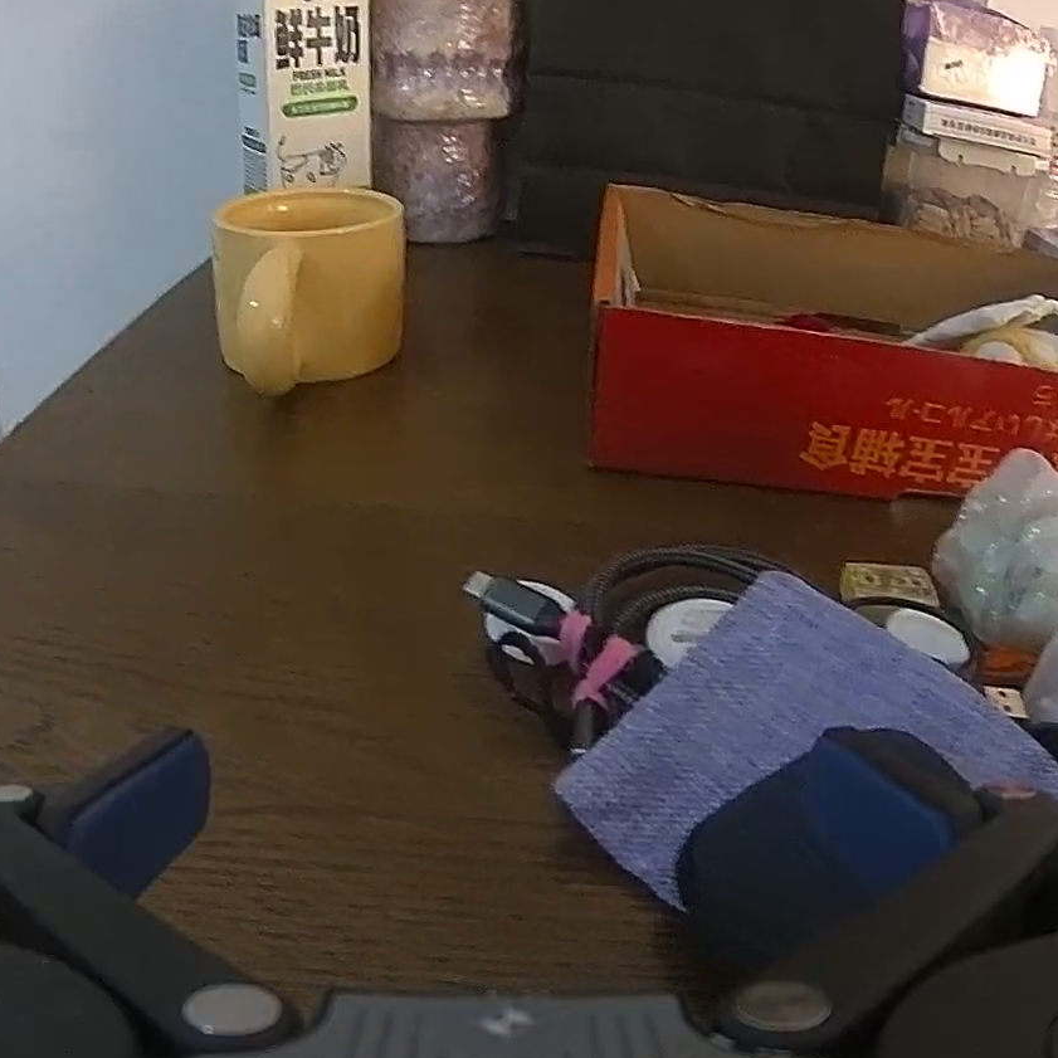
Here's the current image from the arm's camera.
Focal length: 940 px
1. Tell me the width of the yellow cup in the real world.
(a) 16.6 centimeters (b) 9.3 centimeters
b
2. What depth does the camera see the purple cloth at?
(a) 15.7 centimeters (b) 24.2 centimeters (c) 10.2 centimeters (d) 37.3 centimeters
b
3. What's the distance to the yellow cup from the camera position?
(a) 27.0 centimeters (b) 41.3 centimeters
b
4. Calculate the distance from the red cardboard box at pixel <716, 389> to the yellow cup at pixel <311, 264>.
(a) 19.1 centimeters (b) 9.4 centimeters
a
